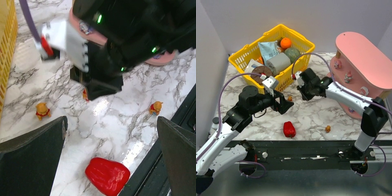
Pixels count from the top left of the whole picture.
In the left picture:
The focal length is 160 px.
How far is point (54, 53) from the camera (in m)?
0.213
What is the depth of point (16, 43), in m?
0.455
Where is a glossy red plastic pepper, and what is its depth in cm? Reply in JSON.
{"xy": [107, 175], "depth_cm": 32.6}
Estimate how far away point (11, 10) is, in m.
0.379
